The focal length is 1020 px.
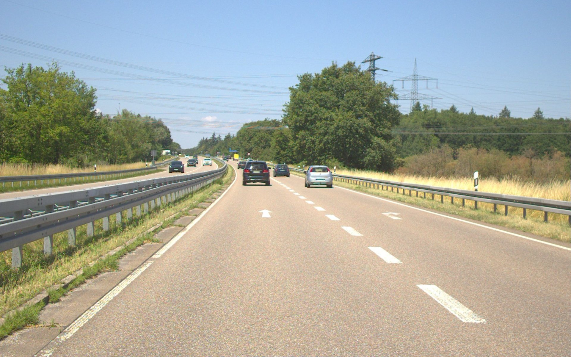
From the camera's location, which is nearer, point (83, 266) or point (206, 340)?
point (206, 340)

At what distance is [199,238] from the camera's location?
804 inches

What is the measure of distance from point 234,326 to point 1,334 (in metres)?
2.15

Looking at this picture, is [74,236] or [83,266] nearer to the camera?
[83,266]

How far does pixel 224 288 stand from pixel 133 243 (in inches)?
227

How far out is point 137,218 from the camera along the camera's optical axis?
24.8 metres

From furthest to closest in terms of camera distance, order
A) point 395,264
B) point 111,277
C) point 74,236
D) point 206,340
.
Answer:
point 74,236, point 395,264, point 111,277, point 206,340

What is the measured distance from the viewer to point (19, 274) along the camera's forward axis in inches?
488

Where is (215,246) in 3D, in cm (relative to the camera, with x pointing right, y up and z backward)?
(-126, -132, -1881)

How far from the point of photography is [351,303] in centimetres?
1129

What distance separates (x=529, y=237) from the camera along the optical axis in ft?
73.0

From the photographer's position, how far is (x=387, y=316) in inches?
405

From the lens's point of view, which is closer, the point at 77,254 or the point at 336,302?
the point at 336,302

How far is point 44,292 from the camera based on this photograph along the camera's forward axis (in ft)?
36.1

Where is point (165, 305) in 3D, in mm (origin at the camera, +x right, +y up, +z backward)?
(-1270, -1396, -10998)

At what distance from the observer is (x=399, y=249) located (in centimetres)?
1851

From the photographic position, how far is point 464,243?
20.3 m

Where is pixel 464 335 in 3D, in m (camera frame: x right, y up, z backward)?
(1.65, -1.45, -9.28)

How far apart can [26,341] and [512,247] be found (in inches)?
495

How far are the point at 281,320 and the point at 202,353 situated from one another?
1771 millimetres

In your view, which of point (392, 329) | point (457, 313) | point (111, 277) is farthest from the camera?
point (111, 277)

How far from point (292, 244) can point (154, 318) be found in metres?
9.49

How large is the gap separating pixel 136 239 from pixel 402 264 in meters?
5.29
